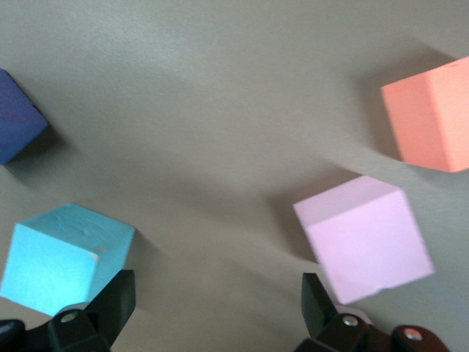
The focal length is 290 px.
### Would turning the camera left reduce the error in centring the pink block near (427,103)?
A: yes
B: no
B

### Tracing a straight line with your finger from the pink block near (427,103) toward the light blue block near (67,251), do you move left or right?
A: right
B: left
B

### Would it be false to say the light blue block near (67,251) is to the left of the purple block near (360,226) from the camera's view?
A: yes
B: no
B

